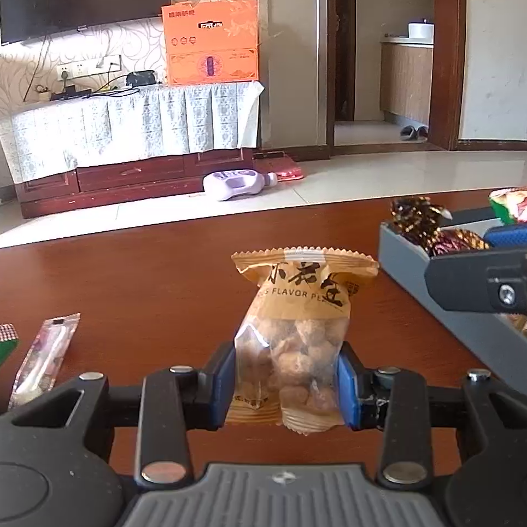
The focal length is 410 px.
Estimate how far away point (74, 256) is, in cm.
42.3
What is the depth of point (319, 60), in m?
2.334
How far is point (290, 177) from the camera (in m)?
2.201
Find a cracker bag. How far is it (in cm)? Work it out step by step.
Location: (293, 328)
Opposite edges: (299, 432), (305, 247)
Apparent span = √((305 - 299)² + (432 - 247)²) = 185 px
Real span ≈ 7.1 cm
Depth = focal length × real span / apparent span = 410 × 7.1 / 185 = 15.7 cm
